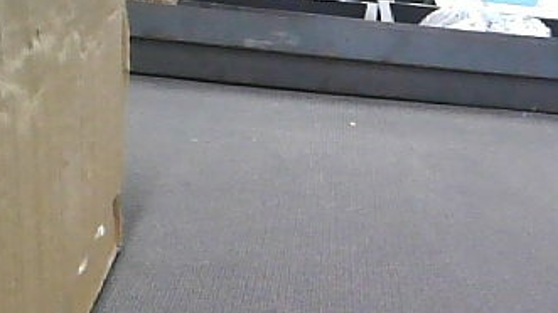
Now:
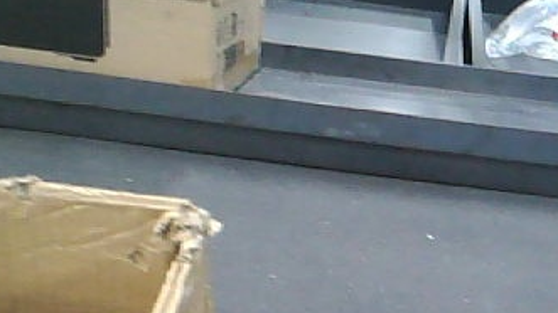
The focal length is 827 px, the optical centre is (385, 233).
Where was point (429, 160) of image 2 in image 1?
[348, 71]
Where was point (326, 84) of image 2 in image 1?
hidden
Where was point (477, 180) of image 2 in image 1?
[397, 91]
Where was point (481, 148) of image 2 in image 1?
[398, 55]
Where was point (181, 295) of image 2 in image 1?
out of view
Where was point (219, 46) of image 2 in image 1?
out of view
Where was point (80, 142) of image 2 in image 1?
out of view
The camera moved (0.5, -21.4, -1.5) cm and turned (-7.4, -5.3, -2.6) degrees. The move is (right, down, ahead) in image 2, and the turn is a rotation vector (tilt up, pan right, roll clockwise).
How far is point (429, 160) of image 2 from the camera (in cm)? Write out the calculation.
Match in image 1: (348, 71)
Lens distortion: small
Without the rotation = (348, 71) rotated by (7.4, 5.3, 2.6) degrees = (435, -43)
Shift in y = -43 - 160 = -203 px
Pixels from centre = -43 - 233 = -276 px
Depth = (focal length × move down - pixels from centre × move ahead) / shift = (827 × (-21.4) - (-276) × (-1.5)) / (-203) = (-17697.8 - 414) / (-203) = -18111.8 / (-203) = 89.2 cm
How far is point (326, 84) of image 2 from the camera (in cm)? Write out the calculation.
Match in image 1: hidden, so can't triangulate
Depth ≈ 107.1 cm
